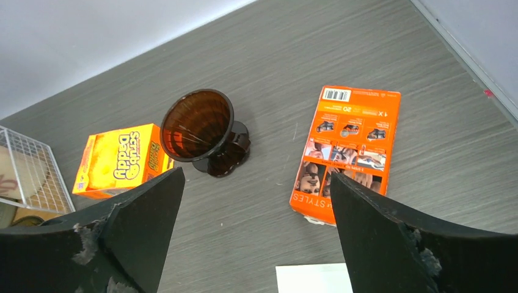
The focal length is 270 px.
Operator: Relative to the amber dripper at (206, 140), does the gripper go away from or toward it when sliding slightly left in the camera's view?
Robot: toward
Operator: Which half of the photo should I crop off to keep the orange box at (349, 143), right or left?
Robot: left
